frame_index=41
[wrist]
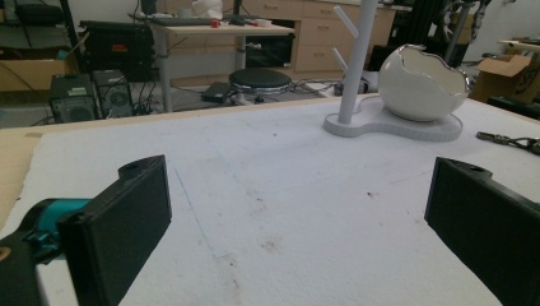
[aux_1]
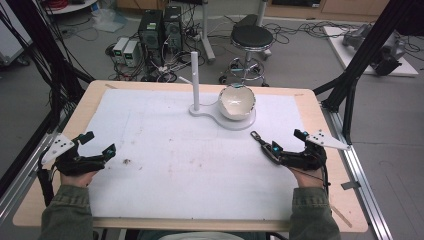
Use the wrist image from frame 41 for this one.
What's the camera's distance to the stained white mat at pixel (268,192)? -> approx. 27.7 cm
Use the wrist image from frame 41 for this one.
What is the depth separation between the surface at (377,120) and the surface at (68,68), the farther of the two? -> approx. 156.0 cm
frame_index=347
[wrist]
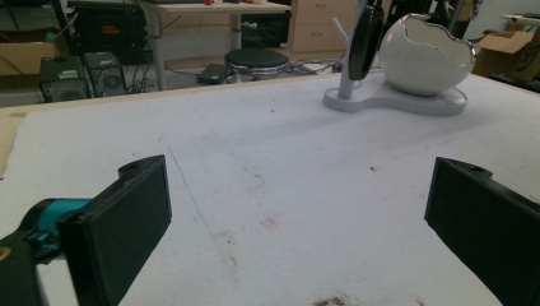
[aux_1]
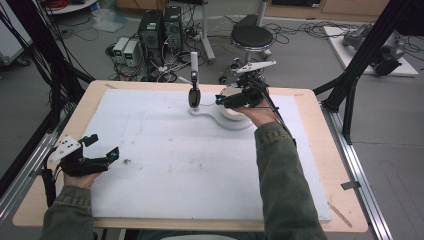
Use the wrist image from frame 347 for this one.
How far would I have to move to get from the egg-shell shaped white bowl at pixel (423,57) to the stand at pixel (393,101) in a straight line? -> approx. 6.8 cm
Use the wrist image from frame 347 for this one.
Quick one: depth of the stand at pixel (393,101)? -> approx. 40.9 cm
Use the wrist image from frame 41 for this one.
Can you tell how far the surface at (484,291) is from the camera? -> approx. 19.8 cm
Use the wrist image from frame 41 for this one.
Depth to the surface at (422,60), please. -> approx. 47.4 cm
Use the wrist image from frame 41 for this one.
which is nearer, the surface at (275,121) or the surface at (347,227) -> the surface at (347,227)
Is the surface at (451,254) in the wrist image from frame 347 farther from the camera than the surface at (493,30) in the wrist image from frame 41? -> no
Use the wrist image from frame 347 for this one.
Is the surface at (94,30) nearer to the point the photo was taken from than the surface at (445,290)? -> no
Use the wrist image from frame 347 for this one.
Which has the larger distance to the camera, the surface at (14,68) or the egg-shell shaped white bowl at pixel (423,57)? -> the surface at (14,68)
